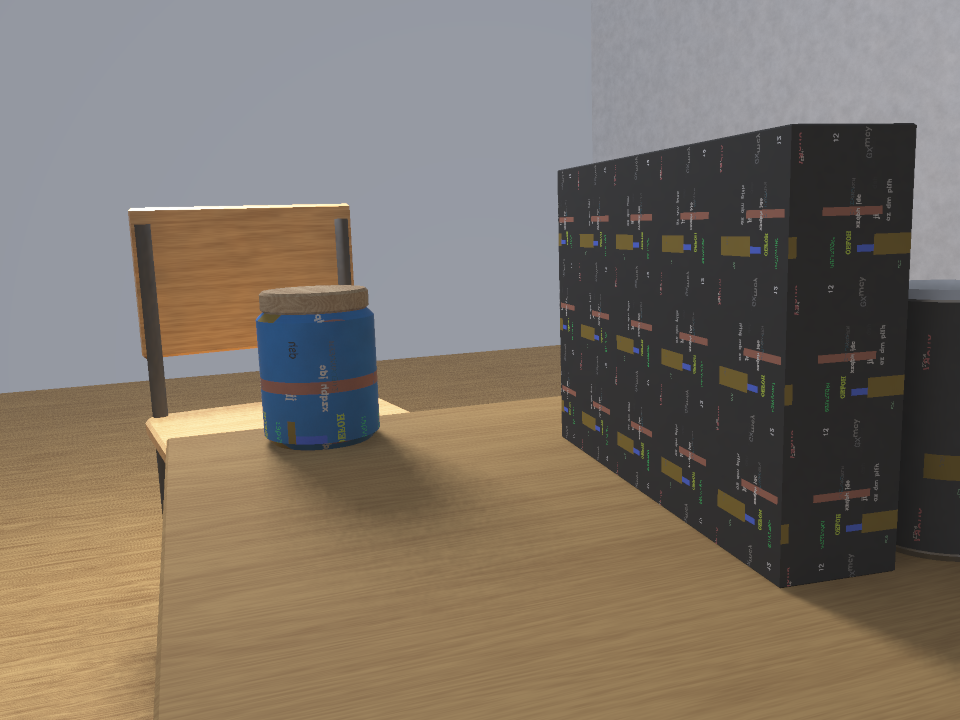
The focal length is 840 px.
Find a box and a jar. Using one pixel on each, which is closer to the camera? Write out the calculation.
Box: pixel (747, 337), depth ~ 36.6 cm
Jar: pixel (317, 366), depth ~ 58.8 cm
Comparison: 36.6 < 58.8
Closer: box
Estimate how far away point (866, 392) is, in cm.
35.2
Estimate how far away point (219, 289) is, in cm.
162.2
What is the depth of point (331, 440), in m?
0.598
